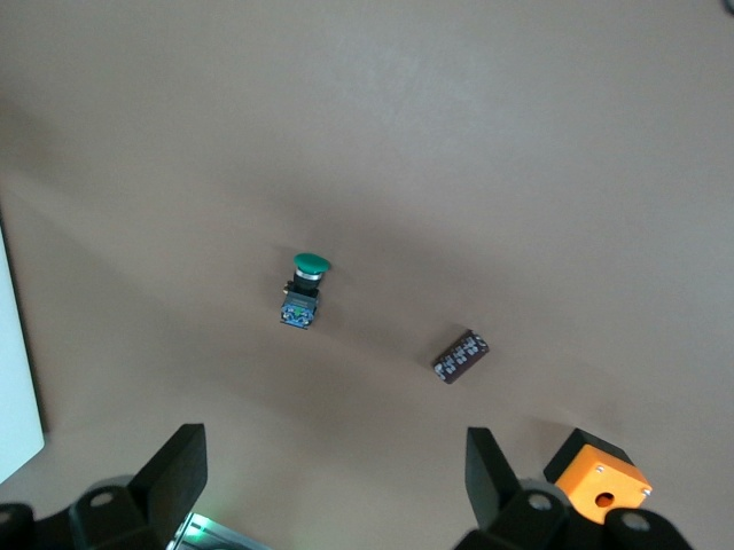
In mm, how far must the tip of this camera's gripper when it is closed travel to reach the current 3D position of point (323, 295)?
352

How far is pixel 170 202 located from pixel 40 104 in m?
0.167

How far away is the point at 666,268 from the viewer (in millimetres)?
475

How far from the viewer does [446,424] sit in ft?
1.796

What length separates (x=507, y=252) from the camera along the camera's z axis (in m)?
0.482

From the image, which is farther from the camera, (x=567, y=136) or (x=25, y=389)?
(x=25, y=389)

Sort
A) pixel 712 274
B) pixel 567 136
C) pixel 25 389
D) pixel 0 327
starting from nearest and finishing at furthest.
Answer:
pixel 567 136
pixel 712 274
pixel 0 327
pixel 25 389

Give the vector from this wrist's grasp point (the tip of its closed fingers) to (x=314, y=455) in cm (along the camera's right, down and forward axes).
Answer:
(-6.1, 17.2, 41.0)

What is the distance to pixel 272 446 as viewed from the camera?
0.575 m

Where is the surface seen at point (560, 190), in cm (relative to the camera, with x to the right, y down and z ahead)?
(19.8, -9.0, 46.0)

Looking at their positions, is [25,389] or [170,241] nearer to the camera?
[170,241]

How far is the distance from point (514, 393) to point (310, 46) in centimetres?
44.5

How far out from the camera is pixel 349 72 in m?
0.442

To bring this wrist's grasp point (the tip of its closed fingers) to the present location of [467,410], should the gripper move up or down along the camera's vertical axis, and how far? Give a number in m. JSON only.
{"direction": "down", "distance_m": 0.104}

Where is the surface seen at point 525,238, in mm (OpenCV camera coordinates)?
(168, -41, 477)

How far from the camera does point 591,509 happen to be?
49.3cm

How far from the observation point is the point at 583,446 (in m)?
0.512

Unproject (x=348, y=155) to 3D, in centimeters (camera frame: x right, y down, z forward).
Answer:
(-2.3, -12.7, 46.5)

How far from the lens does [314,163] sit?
1.542ft

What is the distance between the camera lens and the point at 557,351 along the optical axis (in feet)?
1.674

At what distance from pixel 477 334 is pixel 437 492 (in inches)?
8.99

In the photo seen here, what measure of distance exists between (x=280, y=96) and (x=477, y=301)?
305 mm

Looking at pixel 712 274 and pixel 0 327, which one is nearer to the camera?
pixel 712 274

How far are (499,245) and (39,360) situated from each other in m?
0.588

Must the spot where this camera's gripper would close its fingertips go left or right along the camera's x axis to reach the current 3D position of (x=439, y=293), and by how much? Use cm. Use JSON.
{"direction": "right", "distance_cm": 9.0}

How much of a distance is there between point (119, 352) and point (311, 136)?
0.360 meters

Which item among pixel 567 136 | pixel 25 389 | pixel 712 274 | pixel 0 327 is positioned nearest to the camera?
pixel 567 136
